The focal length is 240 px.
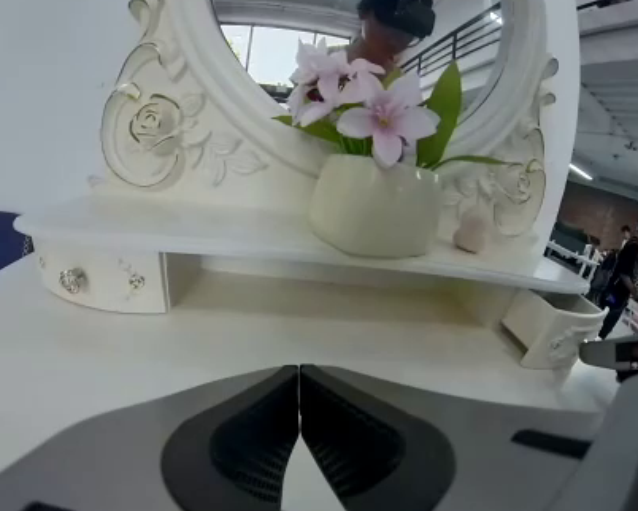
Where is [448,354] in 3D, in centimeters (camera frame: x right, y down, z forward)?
(13.8, 10.5, 23.2)

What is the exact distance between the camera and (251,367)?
0.18 meters

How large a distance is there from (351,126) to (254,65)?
0.17m

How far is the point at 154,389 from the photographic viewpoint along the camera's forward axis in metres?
0.14

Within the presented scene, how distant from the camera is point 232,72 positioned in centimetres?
21.2

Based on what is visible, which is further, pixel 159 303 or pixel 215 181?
pixel 215 181

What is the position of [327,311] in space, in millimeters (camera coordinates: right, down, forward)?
(10, 64, 269)

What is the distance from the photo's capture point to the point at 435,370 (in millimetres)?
210

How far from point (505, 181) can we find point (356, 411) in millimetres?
375

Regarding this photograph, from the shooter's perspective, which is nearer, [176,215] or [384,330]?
[176,215]

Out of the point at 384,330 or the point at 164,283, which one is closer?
the point at 164,283

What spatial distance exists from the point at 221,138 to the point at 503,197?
1.273 feet

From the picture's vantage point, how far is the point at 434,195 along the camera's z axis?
19.5cm

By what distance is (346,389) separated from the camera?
0.08 metres

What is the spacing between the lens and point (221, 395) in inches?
3.01

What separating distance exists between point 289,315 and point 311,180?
0.16 metres

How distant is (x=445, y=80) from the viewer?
0.14 metres
